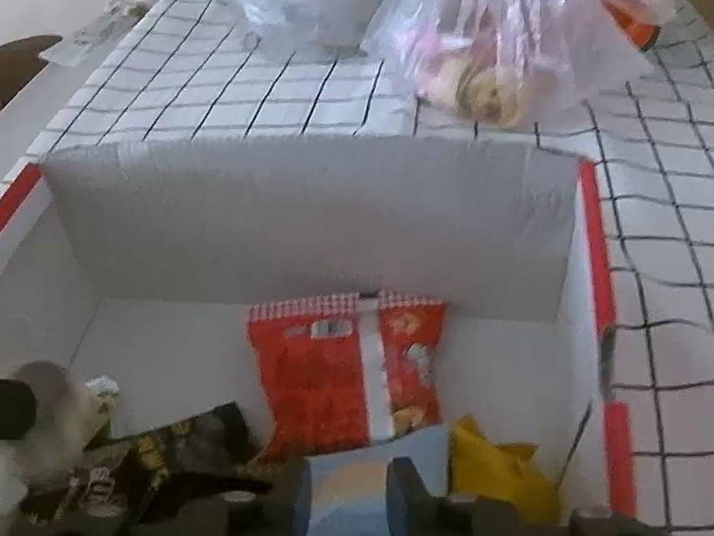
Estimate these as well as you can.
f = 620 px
Report the depth value at the red snack bag. Measure in centimeters. Round it. Say it as you would aloud. -> Twenty-eight centimetres
Give me the width of the red snack bag, please. Measure in centimeters. Round it. Say it as you would aloud. -> Eight centimetres
